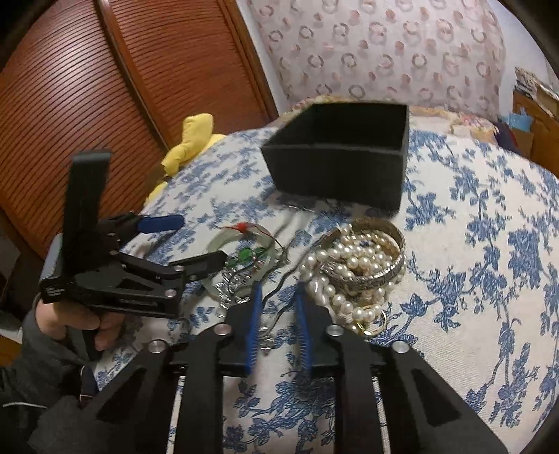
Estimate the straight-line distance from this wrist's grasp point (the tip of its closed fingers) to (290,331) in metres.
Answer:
0.027

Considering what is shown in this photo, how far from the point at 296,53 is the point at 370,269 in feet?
7.437

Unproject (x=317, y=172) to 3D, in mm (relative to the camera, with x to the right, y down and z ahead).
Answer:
(34, -55, 180)

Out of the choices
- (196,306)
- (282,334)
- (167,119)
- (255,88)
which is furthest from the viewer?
(255,88)

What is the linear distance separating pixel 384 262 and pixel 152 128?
957 mm

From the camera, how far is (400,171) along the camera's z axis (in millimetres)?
133

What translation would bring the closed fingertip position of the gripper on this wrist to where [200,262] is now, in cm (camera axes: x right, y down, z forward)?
(-6.1, -1.6, 2.9)

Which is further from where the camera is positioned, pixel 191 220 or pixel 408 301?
pixel 191 220

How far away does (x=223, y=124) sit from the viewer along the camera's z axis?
100.0 centimetres

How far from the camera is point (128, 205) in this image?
28.19 inches

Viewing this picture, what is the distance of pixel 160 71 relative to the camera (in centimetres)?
60.9

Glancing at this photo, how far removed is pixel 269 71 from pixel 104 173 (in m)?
2.355

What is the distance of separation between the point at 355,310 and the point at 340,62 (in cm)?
214.6

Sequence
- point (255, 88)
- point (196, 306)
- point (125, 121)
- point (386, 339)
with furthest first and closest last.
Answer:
point (255, 88) → point (125, 121) → point (196, 306) → point (386, 339)

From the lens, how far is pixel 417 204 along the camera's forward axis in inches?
6.33

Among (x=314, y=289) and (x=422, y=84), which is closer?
(x=314, y=289)

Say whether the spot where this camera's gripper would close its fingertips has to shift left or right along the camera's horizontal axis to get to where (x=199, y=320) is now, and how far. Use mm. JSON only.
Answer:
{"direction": "left", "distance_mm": 64}

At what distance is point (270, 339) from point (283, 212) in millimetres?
119

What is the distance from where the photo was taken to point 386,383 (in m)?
0.055

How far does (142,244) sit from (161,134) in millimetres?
701

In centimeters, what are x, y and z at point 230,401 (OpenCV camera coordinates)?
(-3.1, 10.7, 10.6)

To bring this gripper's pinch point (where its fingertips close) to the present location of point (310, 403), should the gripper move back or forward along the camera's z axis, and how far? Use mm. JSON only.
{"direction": "back", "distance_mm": 34}

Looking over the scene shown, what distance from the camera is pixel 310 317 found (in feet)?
0.289

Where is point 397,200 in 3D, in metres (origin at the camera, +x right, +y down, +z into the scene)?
(0.097, -0.028, 0.155)

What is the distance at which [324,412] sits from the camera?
0.291 ft

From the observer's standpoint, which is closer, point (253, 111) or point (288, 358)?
point (288, 358)

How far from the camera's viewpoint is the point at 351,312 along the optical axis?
0.376 ft
